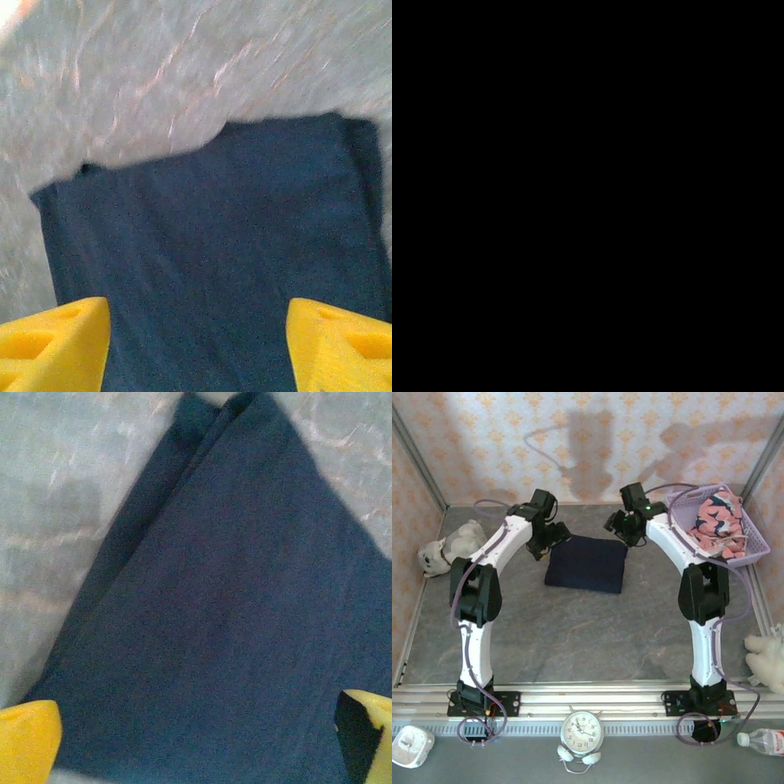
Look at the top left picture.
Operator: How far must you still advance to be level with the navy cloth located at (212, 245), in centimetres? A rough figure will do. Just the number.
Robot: 10
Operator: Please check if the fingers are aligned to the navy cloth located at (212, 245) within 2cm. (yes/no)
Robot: no
